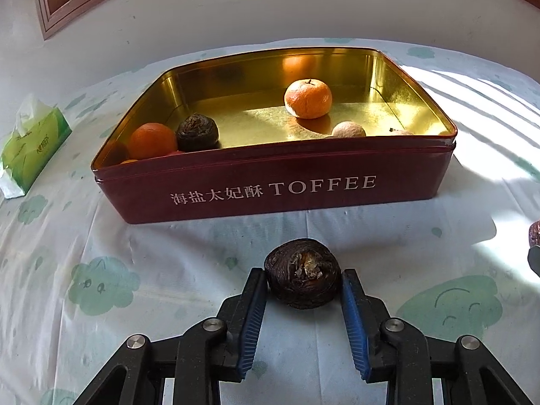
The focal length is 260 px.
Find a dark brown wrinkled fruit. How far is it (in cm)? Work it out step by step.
Pixel: (303, 279)
Edge pixels: (269, 284), (338, 263)
Size in the image = sqrt((338 - 269)^2 + (284 - 263)^2) = 72 px
Physical size ≈ 3.3 cm
Distance from the camera = focal length * physical size / size in the image = 260 * 3.3 / 72 = 11.9 cm
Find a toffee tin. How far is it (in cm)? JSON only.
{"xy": [276, 193], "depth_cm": 14.6}
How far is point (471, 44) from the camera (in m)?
0.483
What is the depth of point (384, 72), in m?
0.231
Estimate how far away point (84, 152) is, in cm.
22.8
